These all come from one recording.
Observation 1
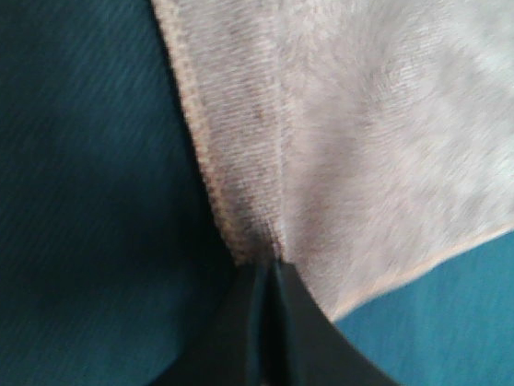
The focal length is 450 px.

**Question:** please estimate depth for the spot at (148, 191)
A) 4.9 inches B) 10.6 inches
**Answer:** A) 4.9 inches

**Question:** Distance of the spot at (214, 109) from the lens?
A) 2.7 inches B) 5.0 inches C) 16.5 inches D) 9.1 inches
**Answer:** B) 5.0 inches

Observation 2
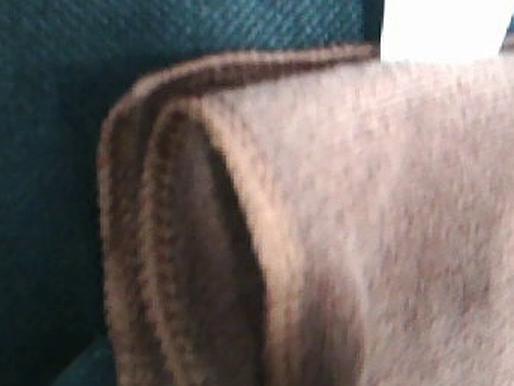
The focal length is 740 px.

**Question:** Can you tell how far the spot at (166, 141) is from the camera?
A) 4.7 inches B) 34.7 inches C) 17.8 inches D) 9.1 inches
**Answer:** A) 4.7 inches

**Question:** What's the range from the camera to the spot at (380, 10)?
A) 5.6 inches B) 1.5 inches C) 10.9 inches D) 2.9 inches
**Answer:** A) 5.6 inches

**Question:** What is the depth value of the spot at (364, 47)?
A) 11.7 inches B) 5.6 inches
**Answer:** B) 5.6 inches

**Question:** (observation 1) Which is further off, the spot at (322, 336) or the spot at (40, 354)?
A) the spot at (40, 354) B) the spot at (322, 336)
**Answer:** A) the spot at (40, 354)

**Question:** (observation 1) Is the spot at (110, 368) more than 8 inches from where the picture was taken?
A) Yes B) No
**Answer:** B) No

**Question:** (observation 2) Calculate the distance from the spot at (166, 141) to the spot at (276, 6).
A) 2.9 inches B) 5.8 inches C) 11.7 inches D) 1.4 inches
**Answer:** D) 1.4 inches

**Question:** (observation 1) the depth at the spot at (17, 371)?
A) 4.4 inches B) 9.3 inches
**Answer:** A) 4.4 inches

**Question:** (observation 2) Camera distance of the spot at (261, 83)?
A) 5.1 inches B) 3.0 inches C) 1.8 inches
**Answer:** A) 5.1 inches

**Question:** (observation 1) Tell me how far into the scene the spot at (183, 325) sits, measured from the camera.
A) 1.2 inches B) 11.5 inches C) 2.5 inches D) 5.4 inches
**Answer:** D) 5.4 inches

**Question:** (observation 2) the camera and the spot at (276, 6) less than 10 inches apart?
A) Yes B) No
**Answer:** A) Yes

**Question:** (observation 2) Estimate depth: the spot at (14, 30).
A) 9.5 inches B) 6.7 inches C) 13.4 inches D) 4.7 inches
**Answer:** D) 4.7 inches

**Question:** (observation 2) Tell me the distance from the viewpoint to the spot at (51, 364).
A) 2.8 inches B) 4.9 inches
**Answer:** B) 4.9 inches

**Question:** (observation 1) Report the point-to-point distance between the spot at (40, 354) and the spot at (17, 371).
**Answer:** 0.2 inches

